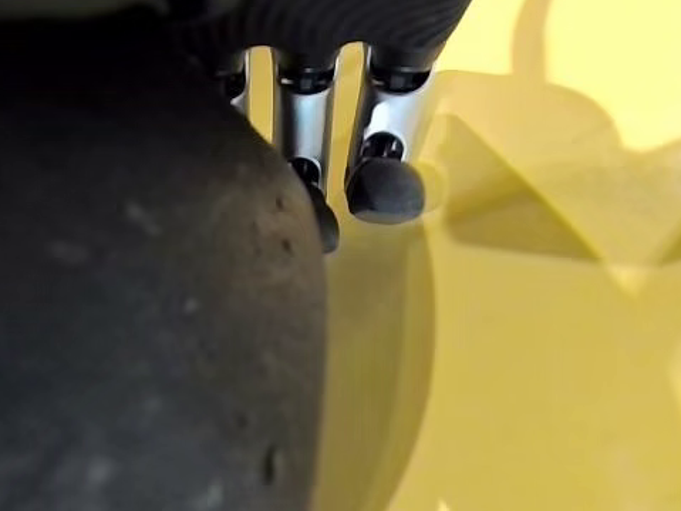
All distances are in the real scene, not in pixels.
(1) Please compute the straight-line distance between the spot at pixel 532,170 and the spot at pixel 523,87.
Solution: Looks like 0.029 metres.
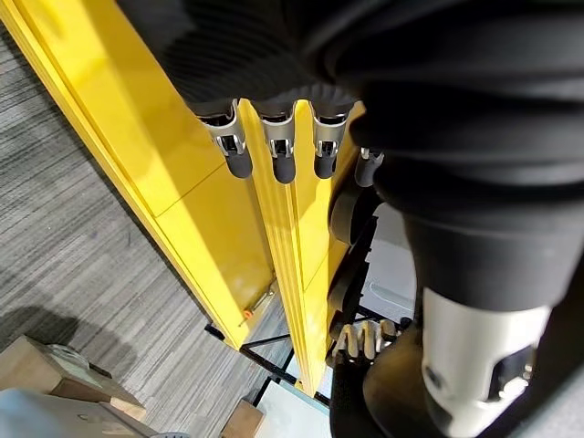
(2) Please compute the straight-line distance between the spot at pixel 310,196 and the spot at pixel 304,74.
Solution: Looks like 0.271 metres.
